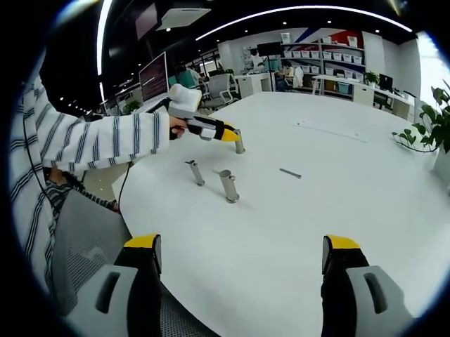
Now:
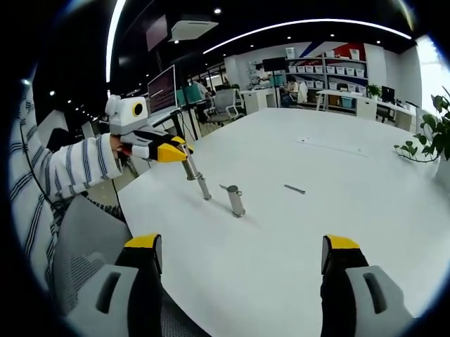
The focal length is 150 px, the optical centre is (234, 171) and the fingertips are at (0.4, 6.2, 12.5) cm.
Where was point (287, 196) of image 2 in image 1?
[283, 181]
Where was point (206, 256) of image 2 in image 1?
[201, 245]
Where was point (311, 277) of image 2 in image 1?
[308, 267]
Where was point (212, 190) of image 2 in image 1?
[205, 175]
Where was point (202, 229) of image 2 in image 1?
[196, 216]
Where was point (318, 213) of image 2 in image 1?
[315, 199]
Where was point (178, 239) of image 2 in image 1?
[173, 227]
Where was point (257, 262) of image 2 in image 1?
[253, 251]
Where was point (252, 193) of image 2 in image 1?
[246, 177]
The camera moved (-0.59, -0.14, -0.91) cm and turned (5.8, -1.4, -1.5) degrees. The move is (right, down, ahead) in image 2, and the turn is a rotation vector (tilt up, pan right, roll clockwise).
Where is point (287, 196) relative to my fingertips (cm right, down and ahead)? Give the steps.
Match in image 1: (283, 181)
Lens distortion: small
Corrected for the turn = (283, 181) rotated by (-5.8, 1.4, 1.5) degrees = (287, 198)
Parallax in y = 198 − 196 = 2 px, too small to triangulate
Depth ≈ 29.6 cm
Right of the camera ≈ 11.1 cm
Down from the camera ≈ 5.2 cm
Offset = (right, down, depth) − fingertips = (11.1, 5.2, 29.6) − (0.4, 6.2, 12.5) = (10.7, -1.0, 17.1) cm
Between the fingers? no
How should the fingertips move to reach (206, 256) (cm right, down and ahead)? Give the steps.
Match in image 1: (201, 245)
Lens distortion: too large to triangulate
Depth ≈ 21.6 cm
Right of the camera ≈ -4.7 cm
Down from the camera ≈ 14.1 cm
Offset = (right, down, depth) − fingertips = (-4.7, 14.1, 21.6) − (0.4, 6.2, 12.5) = (-5.1, 7.9, 9.1) cm
Between the fingers? no
